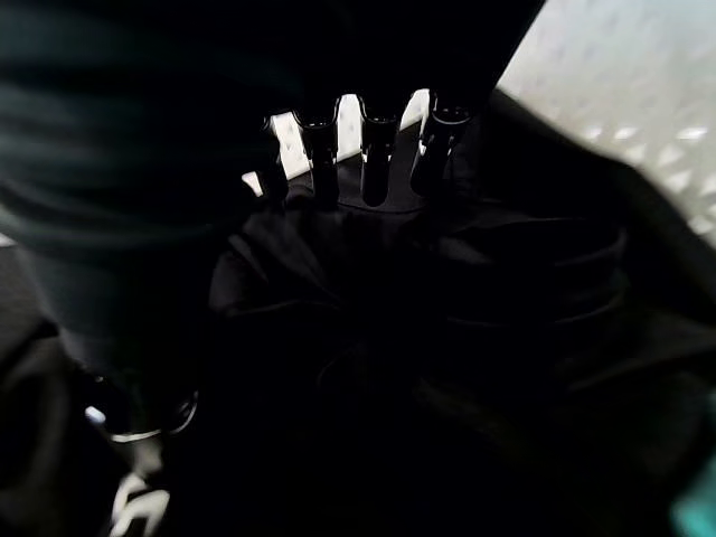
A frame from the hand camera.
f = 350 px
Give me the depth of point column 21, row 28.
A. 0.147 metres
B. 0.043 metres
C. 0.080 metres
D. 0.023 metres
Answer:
B. 0.043 metres
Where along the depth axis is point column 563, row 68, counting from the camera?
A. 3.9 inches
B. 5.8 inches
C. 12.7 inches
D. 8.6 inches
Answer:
B. 5.8 inches
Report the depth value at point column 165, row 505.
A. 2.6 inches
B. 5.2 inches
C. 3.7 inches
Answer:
C. 3.7 inches
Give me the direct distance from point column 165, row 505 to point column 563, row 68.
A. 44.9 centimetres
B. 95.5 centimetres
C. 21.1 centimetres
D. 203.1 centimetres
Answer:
C. 21.1 centimetres
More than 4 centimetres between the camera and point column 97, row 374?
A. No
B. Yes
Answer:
B. Yes
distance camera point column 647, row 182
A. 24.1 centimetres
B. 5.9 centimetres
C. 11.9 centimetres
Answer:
C. 11.9 centimetres
